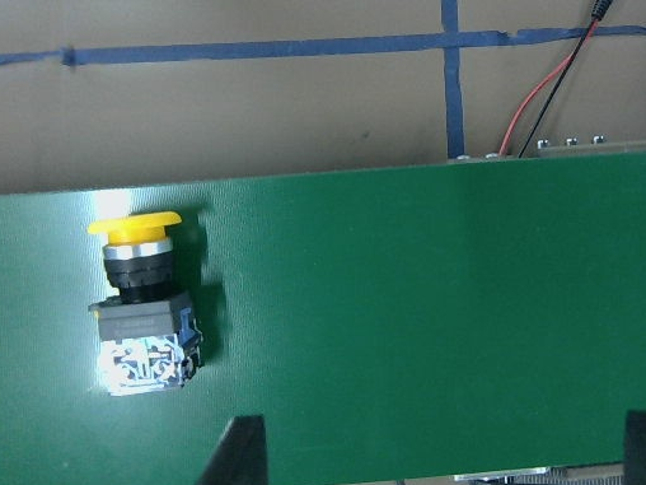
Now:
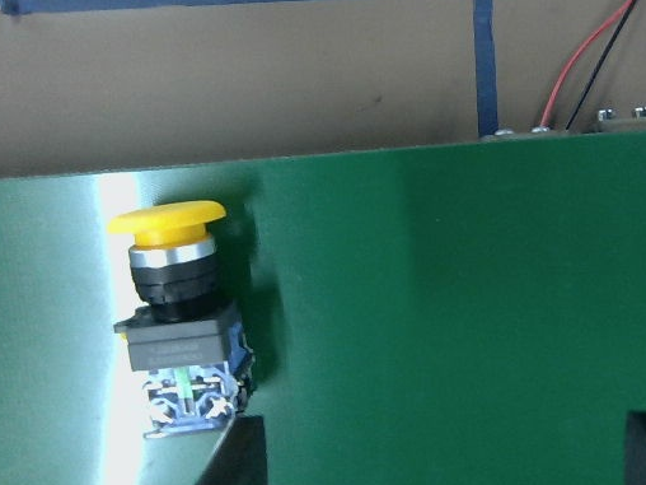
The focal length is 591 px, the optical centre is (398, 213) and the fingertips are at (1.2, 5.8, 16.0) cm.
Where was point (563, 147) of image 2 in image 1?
[506, 168]
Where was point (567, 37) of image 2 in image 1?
[520, 85]
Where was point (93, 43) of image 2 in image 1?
[134, 89]
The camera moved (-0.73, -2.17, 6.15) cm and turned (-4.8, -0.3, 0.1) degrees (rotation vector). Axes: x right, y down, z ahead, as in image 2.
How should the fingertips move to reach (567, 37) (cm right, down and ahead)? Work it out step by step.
In image 1: (520, 85)
Lens distortion: small
With the camera's turn undone = (520, 85) rotated by (4.8, 0.3, -0.1) degrees = (526, 32)
Parallax in x = 526 - 567 = -41 px
Pixels from centre = 526 - 398 = 128 px
Depth = (focal length · move right - pixels from centre · move ahead) / parallax = (591 · (-0.73) - 128 · 6.15) / (-41) = (-431.43 - 787.2) / (-41) = -1218.63 / (-41) = 29.7 cm
Right of the camera = (x - centre x) · depth / focal length = (567 - 398) · 29.7 / 591 = 8.5 cm
Down from the camera = (y - centre y) · depth / focal length = (37 - 213) · 29.7 / 591 = -8.8 cm
From the fingertips = (right, down, depth) - fingertips = (8.5, -8.8, 29.7) - (1.2, 5.8, 16.0) = (7.3, -14.6, 13.7) cm
Is that point where the fingertips would close? no
